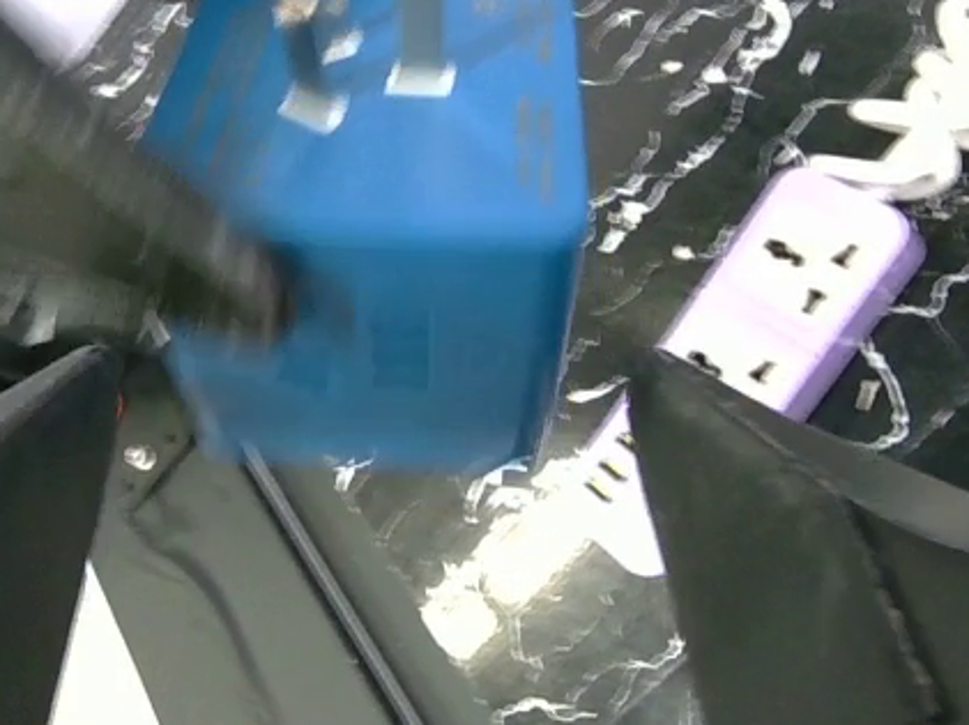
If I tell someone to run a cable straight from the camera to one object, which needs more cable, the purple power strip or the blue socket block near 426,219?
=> the purple power strip
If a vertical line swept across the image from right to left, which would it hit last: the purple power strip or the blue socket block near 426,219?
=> the blue socket block
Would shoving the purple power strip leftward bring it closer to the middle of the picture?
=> yes
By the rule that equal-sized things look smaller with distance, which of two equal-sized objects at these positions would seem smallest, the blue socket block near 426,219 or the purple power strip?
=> the purple power strip
